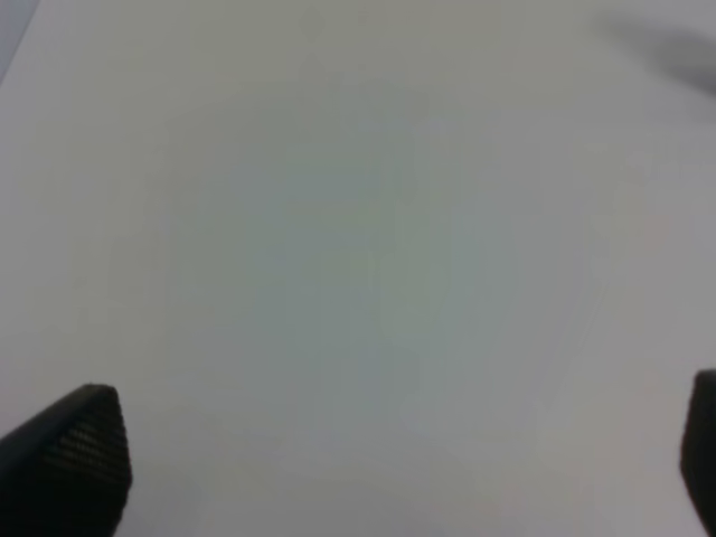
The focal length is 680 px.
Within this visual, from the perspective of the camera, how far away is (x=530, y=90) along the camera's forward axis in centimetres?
49.6

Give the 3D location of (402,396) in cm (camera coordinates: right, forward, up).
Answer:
(2.3, 34.5, -6.7)

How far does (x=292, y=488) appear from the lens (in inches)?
12.47

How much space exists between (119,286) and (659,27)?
44.7 centimetres

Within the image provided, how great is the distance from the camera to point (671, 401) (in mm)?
340

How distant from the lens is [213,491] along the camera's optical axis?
0.317 meters

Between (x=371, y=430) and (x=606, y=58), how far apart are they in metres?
0.348

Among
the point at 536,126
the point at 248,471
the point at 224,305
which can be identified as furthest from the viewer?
the point at 536,126

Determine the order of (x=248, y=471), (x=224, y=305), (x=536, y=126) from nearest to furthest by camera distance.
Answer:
1. (x=248, y=471)
2. (x=224, y=305)
3. (x=536, y=126)

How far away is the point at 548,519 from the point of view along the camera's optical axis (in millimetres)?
304

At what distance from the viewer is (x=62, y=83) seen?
1.678 ft

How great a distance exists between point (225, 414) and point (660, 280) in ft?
0.823

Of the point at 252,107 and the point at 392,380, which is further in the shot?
the point at 252,107

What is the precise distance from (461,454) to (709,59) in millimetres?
374

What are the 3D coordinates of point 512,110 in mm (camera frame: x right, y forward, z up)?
(110, 484, 109)

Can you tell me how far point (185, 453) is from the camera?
32.9 cm

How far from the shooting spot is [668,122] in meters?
0.472

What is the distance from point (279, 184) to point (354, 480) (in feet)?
0.673

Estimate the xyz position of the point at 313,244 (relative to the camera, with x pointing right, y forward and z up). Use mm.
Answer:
(-26, 412, 12)

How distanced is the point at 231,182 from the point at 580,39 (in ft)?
0.965

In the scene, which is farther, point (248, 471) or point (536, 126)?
point (536, 126)

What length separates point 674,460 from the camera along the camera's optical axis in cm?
31.9

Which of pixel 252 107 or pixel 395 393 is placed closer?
pixel 395 393
